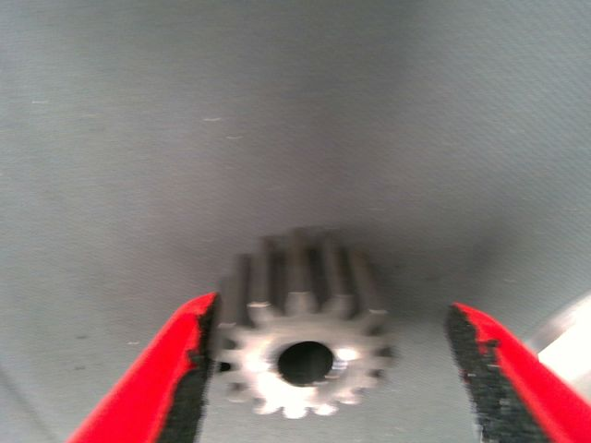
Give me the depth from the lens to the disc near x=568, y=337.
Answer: Close to 4.3 in.
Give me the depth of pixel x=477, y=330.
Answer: Close to 3.2 in.
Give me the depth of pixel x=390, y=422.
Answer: Close to 5.4 in.
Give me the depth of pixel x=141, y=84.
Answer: Close to 2.8 in.
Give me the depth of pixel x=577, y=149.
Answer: Close to 3.3 in.
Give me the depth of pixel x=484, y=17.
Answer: Close to 2.7 in.
